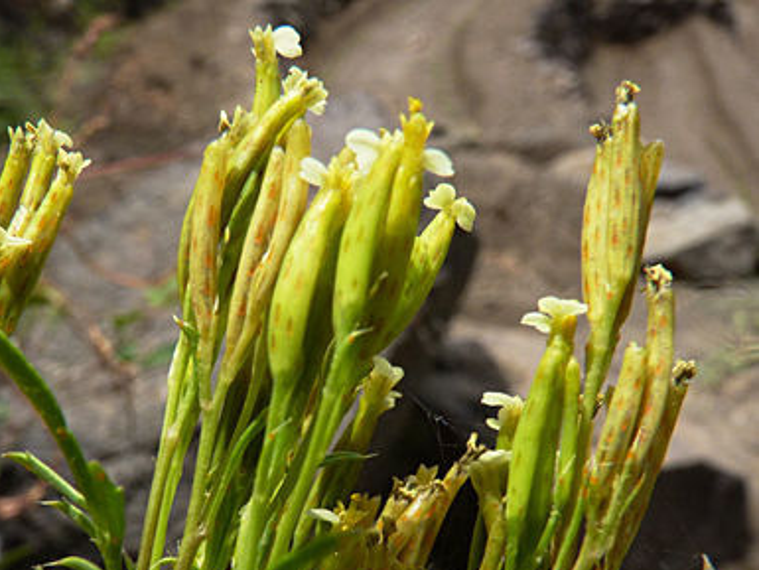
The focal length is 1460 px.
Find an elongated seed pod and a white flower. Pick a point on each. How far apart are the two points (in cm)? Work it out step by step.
Elongated seed pod: at (399, 223), depth ≈ 10.5 cm
White flower: at (552, 312), depth ≈ 11.2 cm
Gap in the image plane ≈ 1.4 cm
Depth gap = 11.2 - 10.5 = 0.7 cm
Distance = sqrt(gap in the image plane^2 + depth gap^2) = sqrt(1.4^2 + 0.7^2) = 1.6 cm
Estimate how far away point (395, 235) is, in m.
0.105
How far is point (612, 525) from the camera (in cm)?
11.3
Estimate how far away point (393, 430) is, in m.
0.149
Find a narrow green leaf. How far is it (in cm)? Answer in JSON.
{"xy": [16, 375], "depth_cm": 10.1}
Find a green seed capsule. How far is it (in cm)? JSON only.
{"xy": [537, 446], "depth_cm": 11.0}
